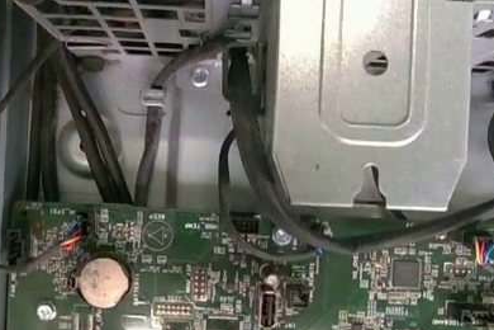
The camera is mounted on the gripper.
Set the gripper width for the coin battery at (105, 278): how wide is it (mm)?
approx. 22mm

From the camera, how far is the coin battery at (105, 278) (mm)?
approx. 198mm

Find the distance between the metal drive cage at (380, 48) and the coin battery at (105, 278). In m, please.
approx. 0.133m

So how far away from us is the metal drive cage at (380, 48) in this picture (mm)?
approx. 123mm

